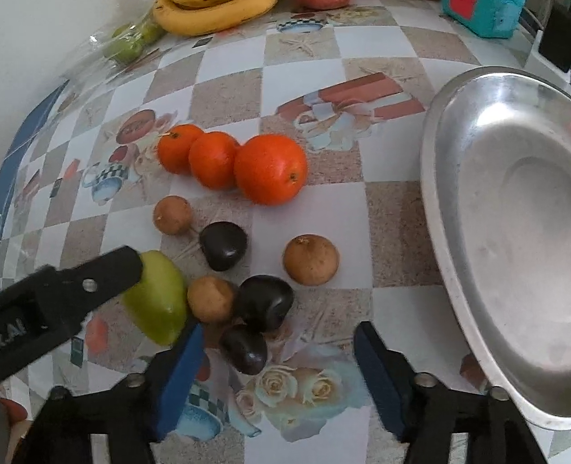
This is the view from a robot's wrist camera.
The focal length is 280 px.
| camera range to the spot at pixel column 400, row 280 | 132 mm |
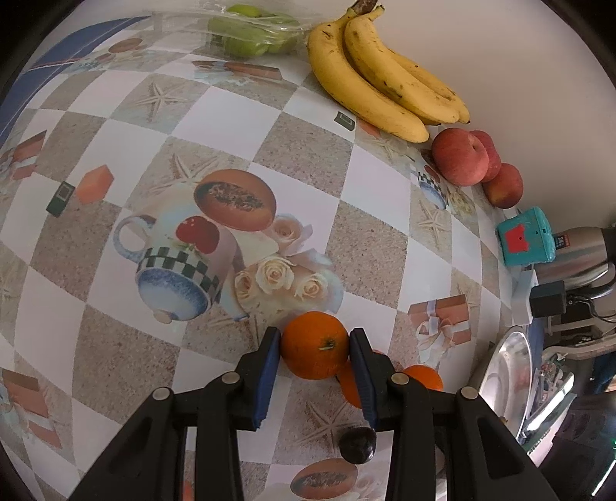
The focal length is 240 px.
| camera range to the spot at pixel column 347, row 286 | 154 mm |
